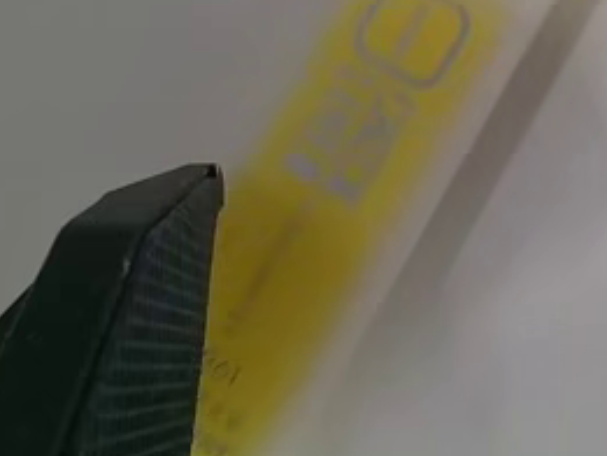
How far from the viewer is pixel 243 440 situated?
114 millimetres

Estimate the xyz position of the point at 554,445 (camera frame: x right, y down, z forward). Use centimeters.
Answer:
(3.3, 2.8, 12.1)

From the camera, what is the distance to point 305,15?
0.409ft

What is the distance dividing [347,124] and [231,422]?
38 mm

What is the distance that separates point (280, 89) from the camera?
0.12 metres

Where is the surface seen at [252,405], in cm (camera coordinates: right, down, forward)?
(-0.6, 2.1, 11.3)

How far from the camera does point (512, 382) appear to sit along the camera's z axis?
0.12 meters

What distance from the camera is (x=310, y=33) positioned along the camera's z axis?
0.12 metres

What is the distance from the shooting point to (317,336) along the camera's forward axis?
114 millimetres

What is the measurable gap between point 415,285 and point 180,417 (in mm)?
47

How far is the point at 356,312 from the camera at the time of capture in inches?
4.56

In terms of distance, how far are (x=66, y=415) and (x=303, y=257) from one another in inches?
2.05

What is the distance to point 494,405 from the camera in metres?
0.12

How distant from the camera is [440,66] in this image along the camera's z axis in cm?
11.5

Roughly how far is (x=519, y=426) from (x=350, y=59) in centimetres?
5.3

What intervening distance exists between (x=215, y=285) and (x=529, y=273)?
4.2cm

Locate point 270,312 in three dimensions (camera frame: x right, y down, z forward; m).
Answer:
(-0.004, 0.010, 0.113)

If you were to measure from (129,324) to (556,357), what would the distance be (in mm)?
69
